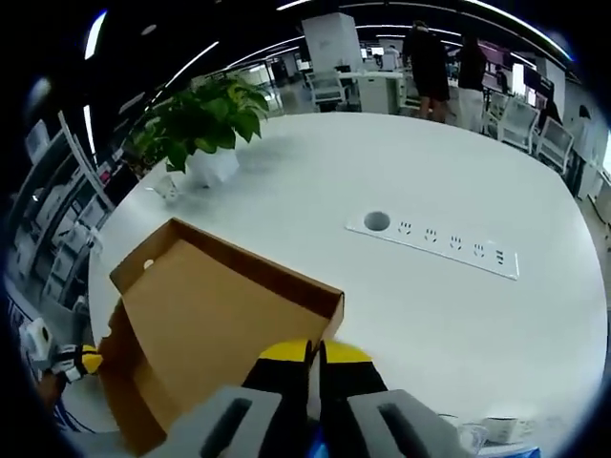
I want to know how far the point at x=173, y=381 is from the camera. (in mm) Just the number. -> 118
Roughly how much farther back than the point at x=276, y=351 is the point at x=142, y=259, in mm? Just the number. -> 135
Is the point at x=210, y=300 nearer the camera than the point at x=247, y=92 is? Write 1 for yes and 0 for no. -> 1
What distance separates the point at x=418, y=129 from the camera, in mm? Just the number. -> 517
